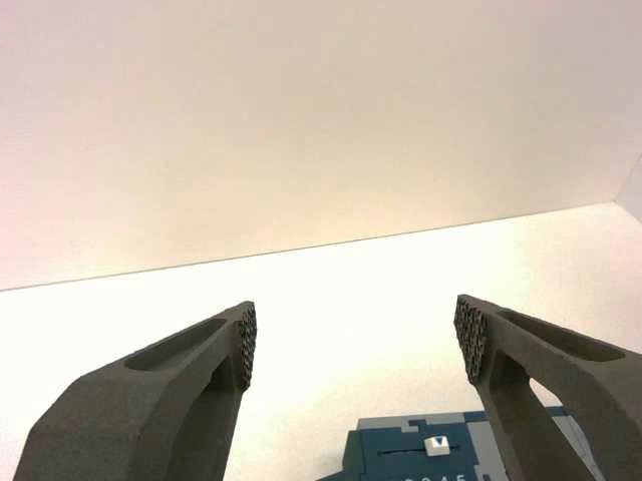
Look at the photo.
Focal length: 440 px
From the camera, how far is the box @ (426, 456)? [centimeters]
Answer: The camera is 37.2 centimeters from the box @ (426, 456).
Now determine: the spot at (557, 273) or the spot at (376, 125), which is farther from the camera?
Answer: Probably the spot at (557, 273).
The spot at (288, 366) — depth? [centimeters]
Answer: It's about 51.9 centimeters away.
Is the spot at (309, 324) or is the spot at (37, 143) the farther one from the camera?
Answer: The spot at (309, 324) lies farther out.
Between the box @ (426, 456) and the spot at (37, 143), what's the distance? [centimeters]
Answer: Approximately 49.5 centimeters.
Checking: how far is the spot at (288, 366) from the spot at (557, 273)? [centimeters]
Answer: approx 43.6 centimeters
